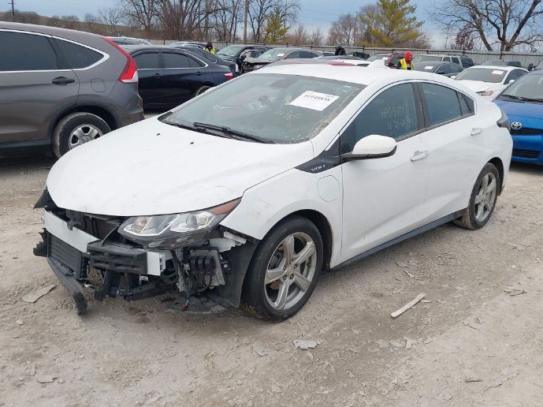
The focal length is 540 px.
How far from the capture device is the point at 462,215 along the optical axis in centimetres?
542

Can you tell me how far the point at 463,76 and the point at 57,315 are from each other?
1349 centimetres

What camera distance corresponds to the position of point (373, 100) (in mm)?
4121

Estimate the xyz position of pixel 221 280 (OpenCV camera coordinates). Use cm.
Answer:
(-29, 45, 317)

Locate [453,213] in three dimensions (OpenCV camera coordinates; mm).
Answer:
(1773, 96, 5184)

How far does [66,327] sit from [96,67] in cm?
463

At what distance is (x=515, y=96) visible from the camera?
920 cm

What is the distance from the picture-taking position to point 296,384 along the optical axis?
9.96 ft

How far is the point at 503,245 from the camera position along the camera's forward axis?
5.31 metres

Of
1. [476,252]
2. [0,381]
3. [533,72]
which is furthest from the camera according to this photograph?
[533,72]

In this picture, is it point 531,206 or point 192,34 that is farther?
point 192,34

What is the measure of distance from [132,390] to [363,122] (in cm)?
242

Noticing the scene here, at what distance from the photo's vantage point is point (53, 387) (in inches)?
115

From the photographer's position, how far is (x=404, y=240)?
5.10 m

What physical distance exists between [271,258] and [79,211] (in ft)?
3.92

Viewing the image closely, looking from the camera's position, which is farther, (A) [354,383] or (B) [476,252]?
(B) [476,252]

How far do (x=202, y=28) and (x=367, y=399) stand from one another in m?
58.4

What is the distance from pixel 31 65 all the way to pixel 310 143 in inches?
181

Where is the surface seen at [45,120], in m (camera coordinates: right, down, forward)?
(-2.78, -1.02, 6.74)

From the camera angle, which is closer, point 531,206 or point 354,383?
point 354,383

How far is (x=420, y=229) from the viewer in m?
4.74

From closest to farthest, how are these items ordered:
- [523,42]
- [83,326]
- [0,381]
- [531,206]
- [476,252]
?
[0,381], [83,326], [476,252], [531,206], [523,42]

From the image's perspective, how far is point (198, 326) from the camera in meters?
3.55
